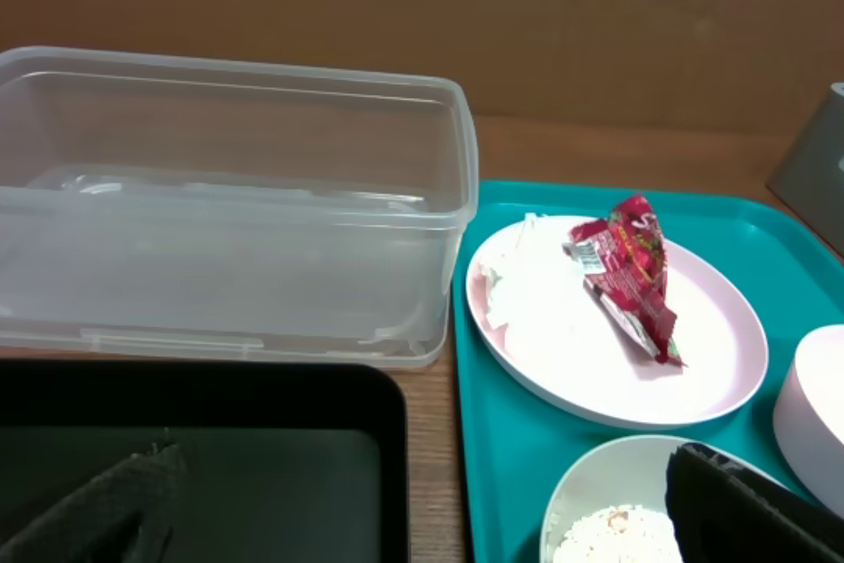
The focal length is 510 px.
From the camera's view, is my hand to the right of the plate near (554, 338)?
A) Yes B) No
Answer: B)
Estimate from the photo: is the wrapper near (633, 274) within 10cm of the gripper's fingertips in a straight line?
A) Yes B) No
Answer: B)
